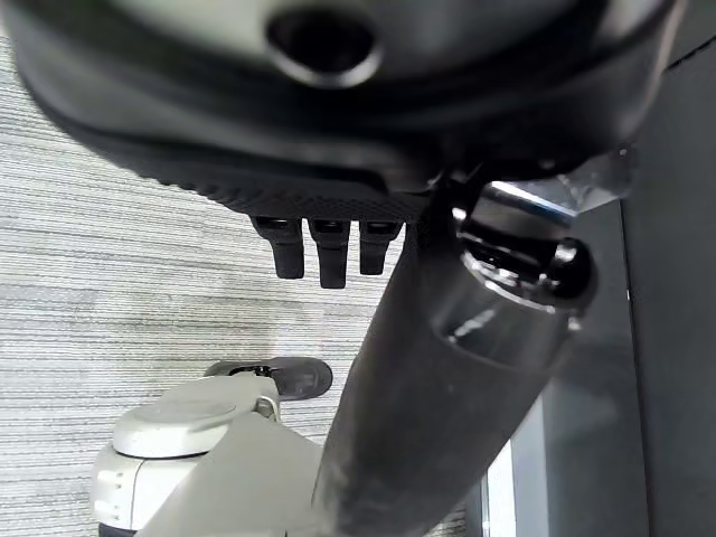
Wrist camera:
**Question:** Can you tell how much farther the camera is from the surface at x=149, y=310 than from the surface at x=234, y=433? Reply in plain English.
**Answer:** 31.4 cm behind.

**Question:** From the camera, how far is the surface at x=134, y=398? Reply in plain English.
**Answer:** I'd say 53.7 cm.

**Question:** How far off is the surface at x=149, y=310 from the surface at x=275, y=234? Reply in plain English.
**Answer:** About 55.0 cm apart.

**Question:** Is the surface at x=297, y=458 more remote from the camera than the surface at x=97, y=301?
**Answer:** No.

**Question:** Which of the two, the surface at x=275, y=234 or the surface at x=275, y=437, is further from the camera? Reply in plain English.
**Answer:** The farther one is the surface at x=275, y=437.

